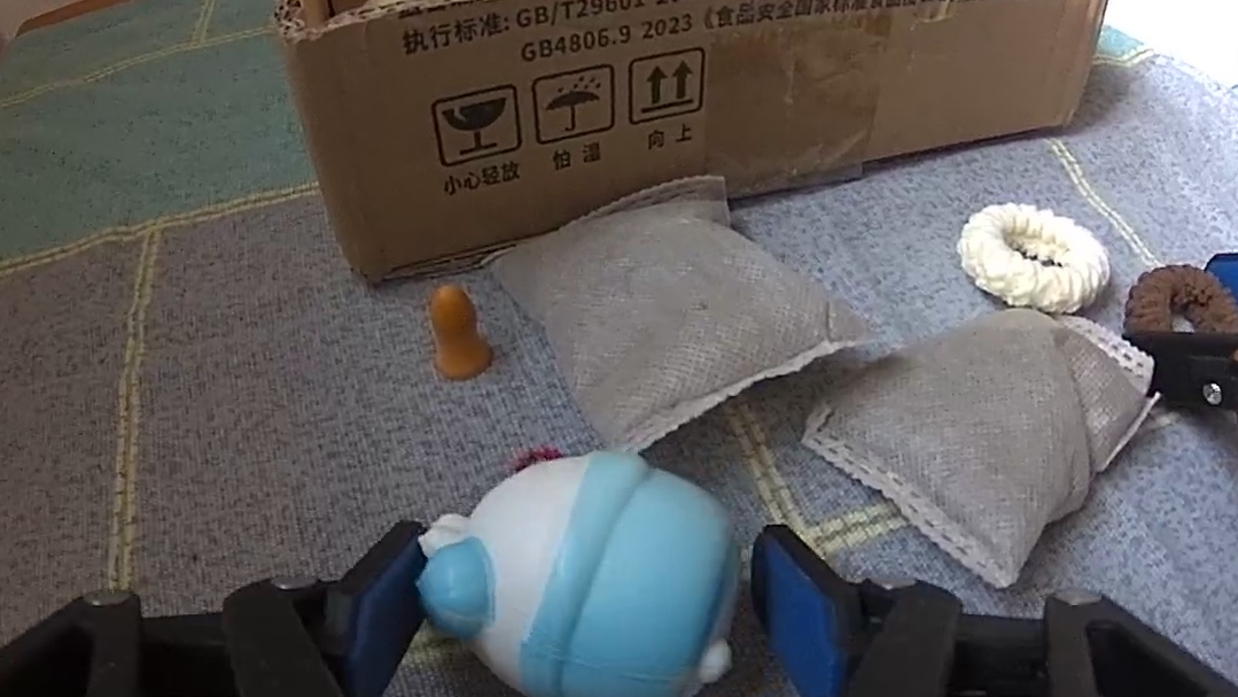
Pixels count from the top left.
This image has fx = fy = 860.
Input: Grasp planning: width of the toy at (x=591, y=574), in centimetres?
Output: 4.6
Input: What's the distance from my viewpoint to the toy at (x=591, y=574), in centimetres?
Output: 11.8
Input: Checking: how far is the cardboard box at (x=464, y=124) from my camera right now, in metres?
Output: 0.196
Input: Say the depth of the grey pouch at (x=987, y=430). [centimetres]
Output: 16.4
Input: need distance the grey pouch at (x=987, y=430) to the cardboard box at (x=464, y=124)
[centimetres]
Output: 13.6
